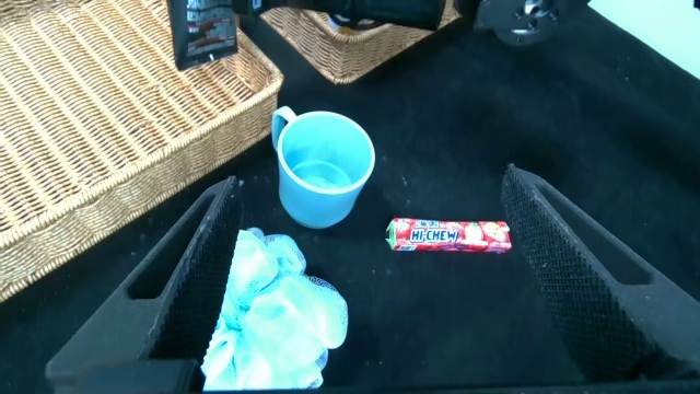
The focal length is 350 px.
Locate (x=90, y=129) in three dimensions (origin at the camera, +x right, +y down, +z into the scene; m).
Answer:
(-0.250, -0.065, 0.346)

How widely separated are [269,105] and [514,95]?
0.347 meters

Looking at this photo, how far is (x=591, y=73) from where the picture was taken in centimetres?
54.5

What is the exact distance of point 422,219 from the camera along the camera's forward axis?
37.7cm

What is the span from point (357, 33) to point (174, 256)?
1.248ft

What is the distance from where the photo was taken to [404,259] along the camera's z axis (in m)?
0.352

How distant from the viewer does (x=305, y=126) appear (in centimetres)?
30.4

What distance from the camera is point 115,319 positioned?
6.7cm

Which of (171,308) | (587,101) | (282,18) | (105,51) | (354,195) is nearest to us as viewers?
(171,308)

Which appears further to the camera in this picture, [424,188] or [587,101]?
[587,101]

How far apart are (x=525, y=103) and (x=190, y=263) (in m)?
0.521

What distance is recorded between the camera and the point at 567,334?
0.297 ft

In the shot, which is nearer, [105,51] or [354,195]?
[354,195]

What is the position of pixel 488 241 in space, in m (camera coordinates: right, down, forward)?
(0.148, 0.046, 0.359)

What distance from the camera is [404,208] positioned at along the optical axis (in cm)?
38.0

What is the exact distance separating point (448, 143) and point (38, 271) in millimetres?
424

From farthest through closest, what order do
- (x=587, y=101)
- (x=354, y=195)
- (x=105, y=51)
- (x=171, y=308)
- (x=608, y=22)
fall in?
(x=608, y=22) > (x=587, y=101) > (x=105, y=51) > (x=354, y=195) > (x=171, y=308)

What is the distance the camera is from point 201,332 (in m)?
0.086

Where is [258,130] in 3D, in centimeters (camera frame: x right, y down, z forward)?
(-9.0, -6.9, 37.5)

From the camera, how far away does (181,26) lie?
0.287 m

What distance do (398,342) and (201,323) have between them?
0.857 feet

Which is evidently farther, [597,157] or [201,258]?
[597,157]

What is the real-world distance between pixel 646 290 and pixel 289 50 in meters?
0.452
